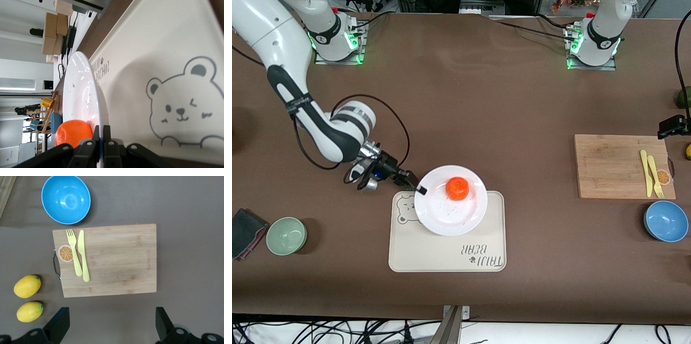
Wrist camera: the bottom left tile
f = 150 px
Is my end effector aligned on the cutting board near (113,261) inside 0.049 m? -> yep
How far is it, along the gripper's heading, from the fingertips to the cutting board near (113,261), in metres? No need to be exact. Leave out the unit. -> 0.32
